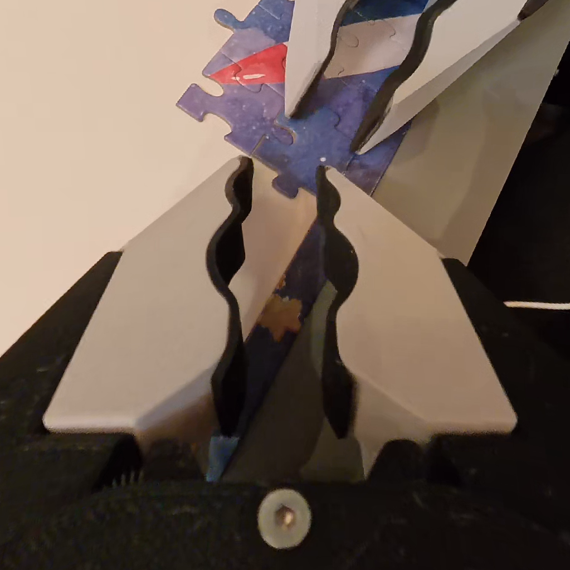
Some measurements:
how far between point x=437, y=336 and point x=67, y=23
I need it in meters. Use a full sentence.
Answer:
Point x=437, y=336 and point x=67, y=23 are 0.154 meters apart.
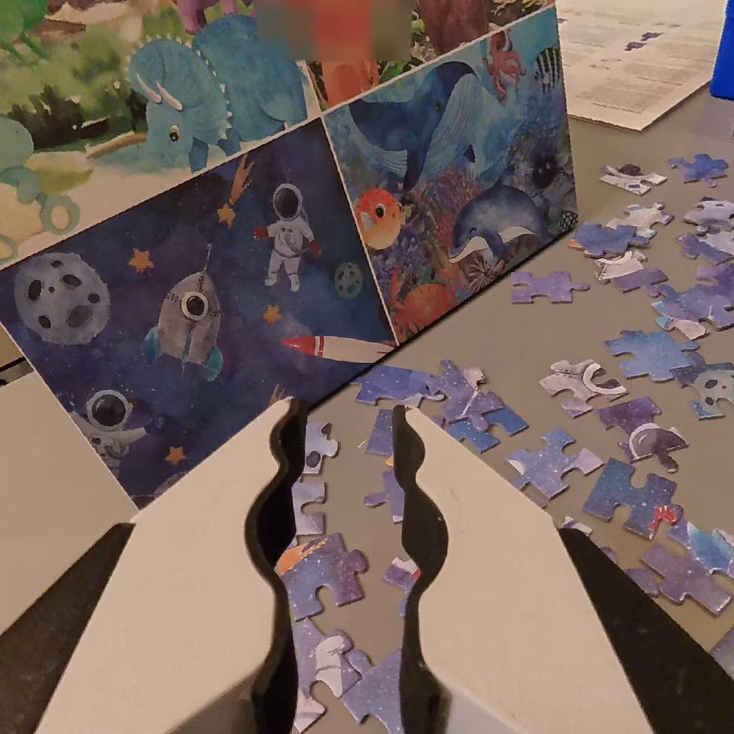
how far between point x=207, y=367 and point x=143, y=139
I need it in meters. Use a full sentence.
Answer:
Point x=207, y=367 and point x=143, y=139 are 0.085 meters apart.
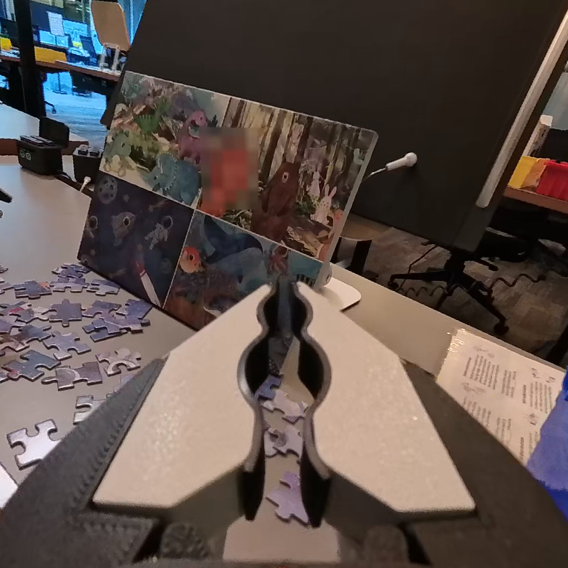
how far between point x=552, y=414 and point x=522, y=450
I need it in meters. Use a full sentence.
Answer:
Point x=552, y=414 and point x=522, y=450 are 0.092 meters apart.
